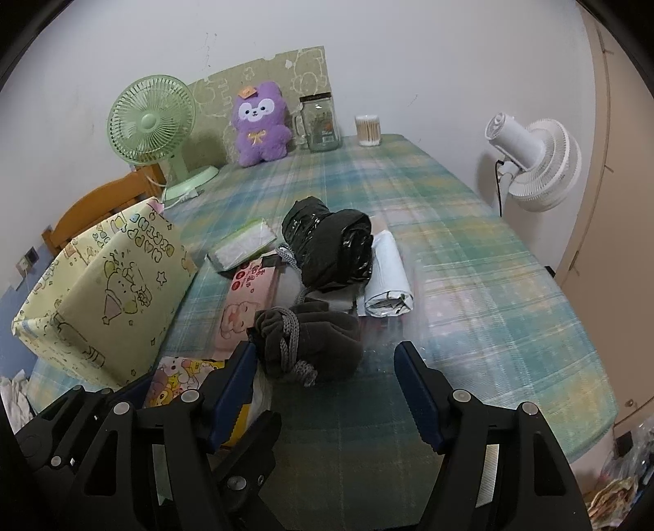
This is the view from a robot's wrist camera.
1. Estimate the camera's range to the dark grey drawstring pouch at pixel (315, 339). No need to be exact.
It's about 5 in away.
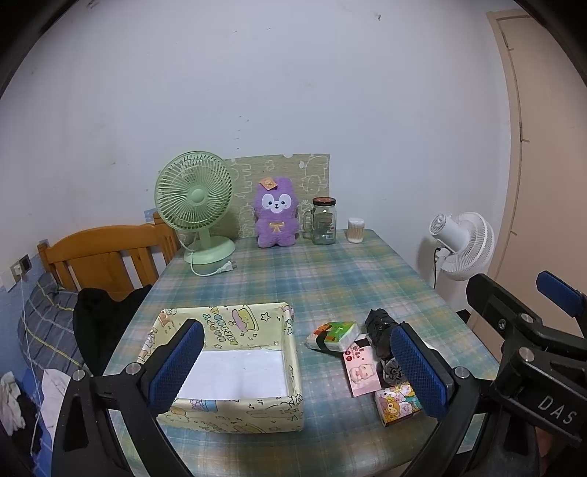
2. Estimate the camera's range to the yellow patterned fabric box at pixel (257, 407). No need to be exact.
It's about 7 in away.
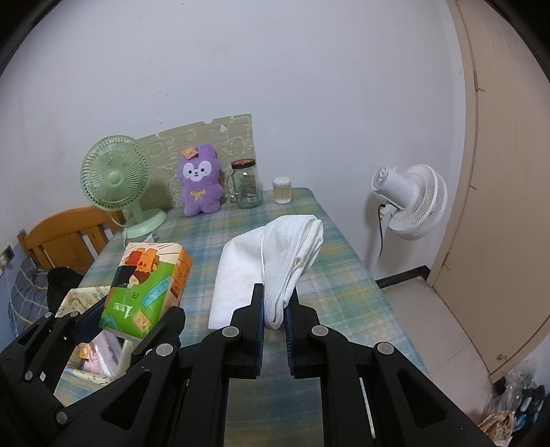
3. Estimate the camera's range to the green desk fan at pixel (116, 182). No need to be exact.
It's about 17 in away.
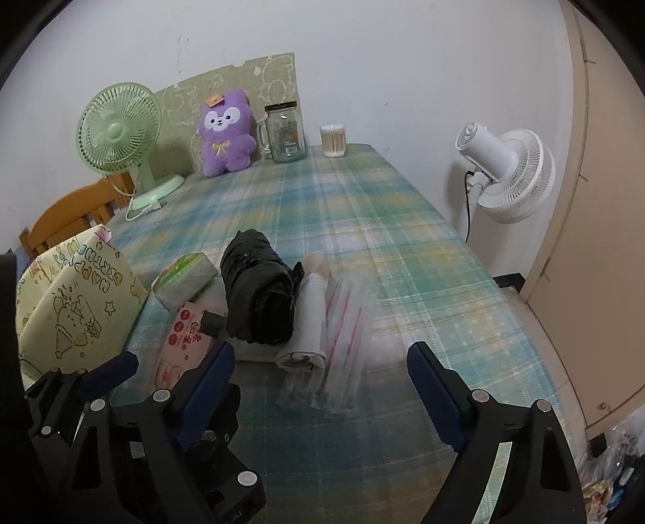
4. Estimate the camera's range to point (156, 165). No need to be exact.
It's about 23 in away.
